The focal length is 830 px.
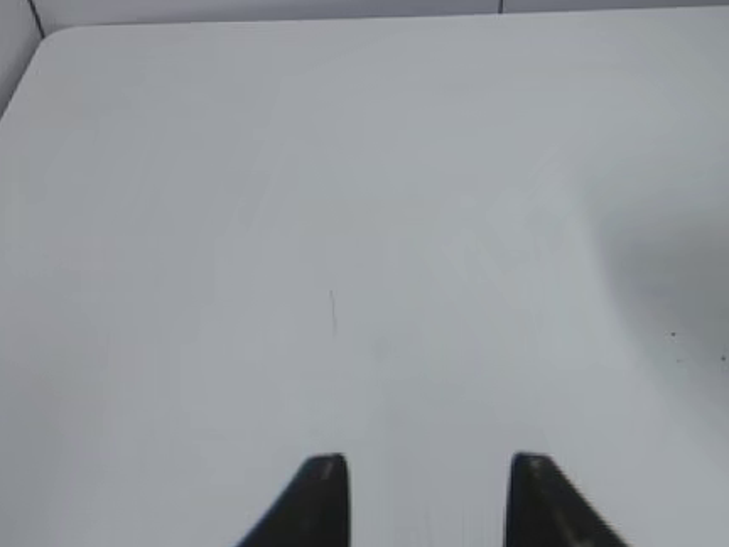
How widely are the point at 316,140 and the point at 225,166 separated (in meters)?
0.066

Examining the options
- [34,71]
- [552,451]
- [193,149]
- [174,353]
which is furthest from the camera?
[34,71]

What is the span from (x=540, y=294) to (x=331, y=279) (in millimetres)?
123

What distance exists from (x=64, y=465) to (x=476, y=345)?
0.712 ft

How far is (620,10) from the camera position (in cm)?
69.2

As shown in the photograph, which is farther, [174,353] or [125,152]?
[125,152]

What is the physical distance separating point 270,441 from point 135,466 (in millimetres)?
65

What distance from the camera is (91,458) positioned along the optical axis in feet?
1.361

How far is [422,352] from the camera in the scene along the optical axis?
450 mm

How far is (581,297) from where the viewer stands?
0.472 m

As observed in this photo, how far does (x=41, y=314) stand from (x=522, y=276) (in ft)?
0.908

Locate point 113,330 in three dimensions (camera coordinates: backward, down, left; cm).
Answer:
(-47.2, 3.2, 13.9)

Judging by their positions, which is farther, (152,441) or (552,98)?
(552,98)

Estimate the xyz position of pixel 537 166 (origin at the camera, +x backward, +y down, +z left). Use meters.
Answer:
(-0.555, -0.072, -0.117)

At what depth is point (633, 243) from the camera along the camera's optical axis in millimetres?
499

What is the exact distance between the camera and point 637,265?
1.598 feet

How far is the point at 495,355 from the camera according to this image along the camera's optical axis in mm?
446

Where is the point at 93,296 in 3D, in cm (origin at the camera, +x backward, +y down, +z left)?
(-49.1, 1.3, 15.6)

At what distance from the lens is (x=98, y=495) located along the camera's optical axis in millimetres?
400

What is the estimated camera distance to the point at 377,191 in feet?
1.788

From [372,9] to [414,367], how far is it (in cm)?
40.5

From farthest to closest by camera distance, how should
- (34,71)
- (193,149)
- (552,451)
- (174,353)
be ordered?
(34,71) > (193,149) > (174,353) > (552,451)

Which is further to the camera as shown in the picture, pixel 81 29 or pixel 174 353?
pixel 81 29
